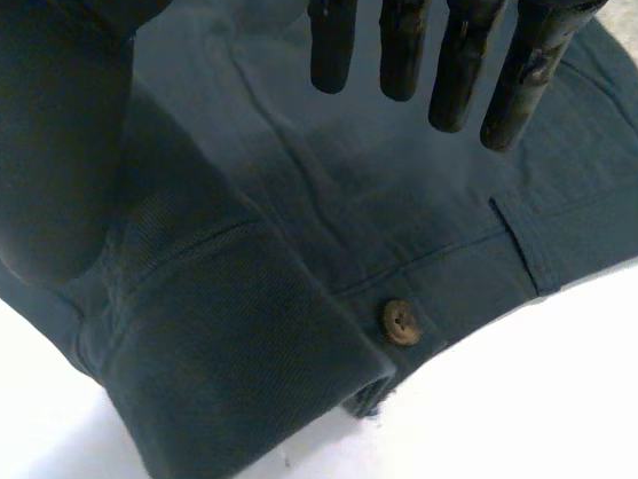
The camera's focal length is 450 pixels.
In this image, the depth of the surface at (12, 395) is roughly 128 mm.
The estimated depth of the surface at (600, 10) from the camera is 564 mm.
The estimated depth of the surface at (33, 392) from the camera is 131 mm.
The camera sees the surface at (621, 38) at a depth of 562 mm.
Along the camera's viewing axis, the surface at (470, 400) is 180 mm out.
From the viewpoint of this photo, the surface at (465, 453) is 165 mm away.
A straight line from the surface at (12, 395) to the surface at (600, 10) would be 706 mm long.
